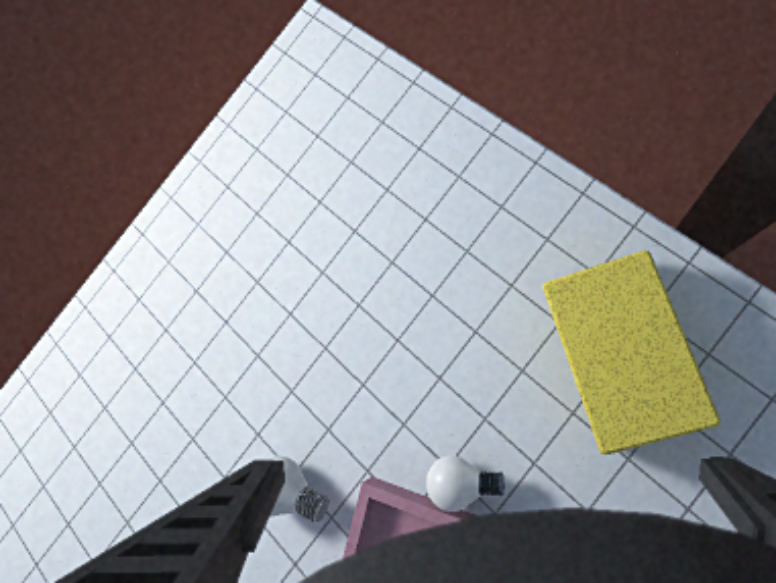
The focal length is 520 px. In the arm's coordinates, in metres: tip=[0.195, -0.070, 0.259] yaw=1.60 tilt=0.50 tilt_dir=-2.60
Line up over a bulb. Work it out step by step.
Bulb: at (461, 484)
Where the gripper would land: (555, 388)
Offset right in the image ≈ -0.057 m
Offset up in the image ≈ -0.053 m
Image right, in the arm's axes = (cos(yaw), sin(yaw)) = (cos(1.60), sin(1.60)) = (-0.029, 1.000)
Image up, in the arm's axes = (-sin(yaw), cos(yaw)) = (-1.000, -0.029)
Move = offset right · image right + offset up · image up = -0.057 · (-0.029, 1.000) + (-0.053) · (-1.000, -0.029) = (0.055, -0.055) m
New position = tip + move = (0.195, -0.070) + (0.055, -0.055) = (0.250, -0.125) m
Distance to move = √(0.055² + (-0.055)²) = 0.078 m
Already lined up (within 0.02 m)? 0.078 ≥ 0.02, so no
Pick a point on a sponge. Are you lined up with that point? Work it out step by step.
Sponge: at (630, 355)
Where the gripper would land: (555, 388)
Offset right in the image ≈ 0.045 m
Offset up in the image ≈ 0.021 m
Image right, in the arm's axes = (cos(yaw), sin(yaw)) = (cos(1.60), sin(1.60)) = (-0.029, 1.000)
Image up, in the arm's axes = (-sin(yaw), cos(yaw)) = (-1.000, -0.029)
Move = offset right · image right + offset up · image up = 0.045 · (-0.029, 1.000) + 0.021 · (-1.000, -0.029) = (-0.022, 0.044) m
New position = tip + move = (0.195, -0.070) + (-0.022, 0.044) = (0.173, -0.026) m
Distance to move = √((-0.022)² + 0.044²) = 0.049 m
Lined up (within 0.02 m)? 0.049 ≥ 0.02, so no
